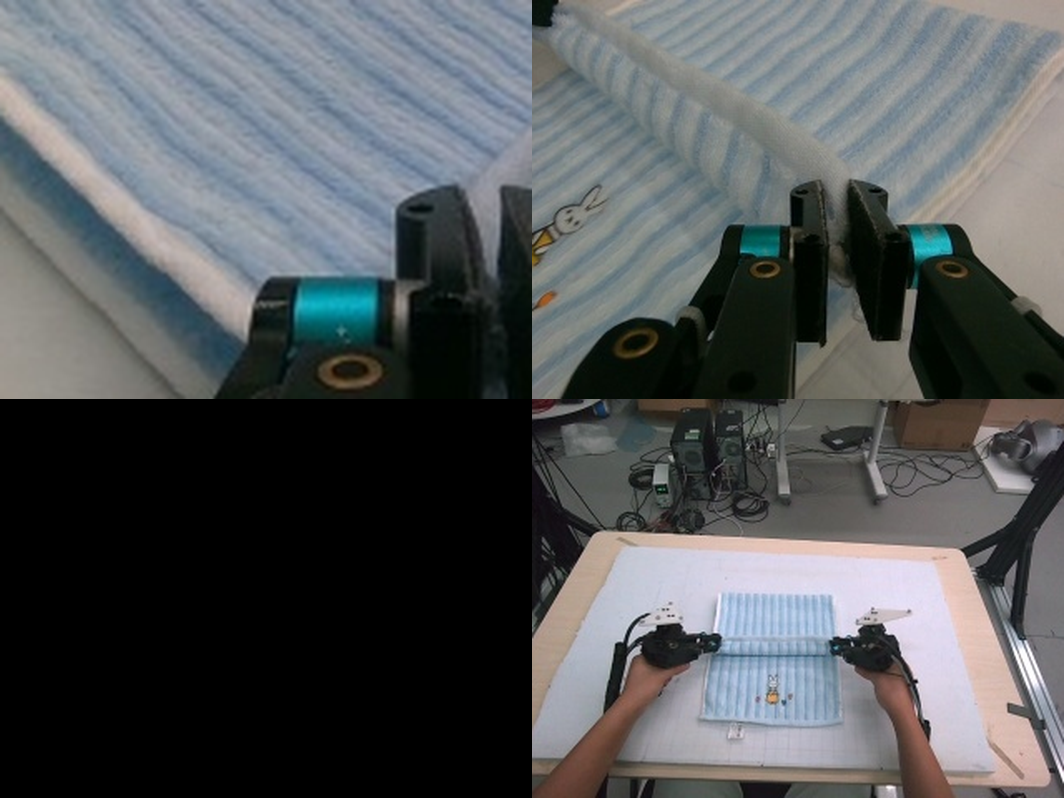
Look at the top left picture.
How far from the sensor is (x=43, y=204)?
0.161 metres

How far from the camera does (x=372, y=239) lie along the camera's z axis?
0.163 metres

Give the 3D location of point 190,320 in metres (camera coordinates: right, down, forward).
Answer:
(-0.012, 0.021, 0.137)

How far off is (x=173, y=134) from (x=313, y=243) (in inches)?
1.68

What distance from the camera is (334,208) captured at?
6.62 inches

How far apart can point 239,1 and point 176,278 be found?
116mm

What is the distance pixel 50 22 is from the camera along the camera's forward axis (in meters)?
0.195

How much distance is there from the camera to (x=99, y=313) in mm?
151

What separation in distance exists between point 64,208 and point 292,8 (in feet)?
0.302

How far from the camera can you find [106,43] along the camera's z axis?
0.643ft

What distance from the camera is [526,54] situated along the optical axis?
8.45 inches

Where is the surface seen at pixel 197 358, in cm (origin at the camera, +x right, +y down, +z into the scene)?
(-1.1, 2.8, 13.7)

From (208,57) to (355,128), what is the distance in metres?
0.042

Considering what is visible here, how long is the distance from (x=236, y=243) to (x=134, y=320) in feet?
0.078

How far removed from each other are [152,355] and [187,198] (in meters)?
0.036

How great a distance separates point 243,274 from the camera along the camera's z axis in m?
0.141

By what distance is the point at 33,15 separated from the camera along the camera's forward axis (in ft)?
0.640

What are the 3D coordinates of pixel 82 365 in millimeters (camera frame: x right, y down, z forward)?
(-32, 30, 144)
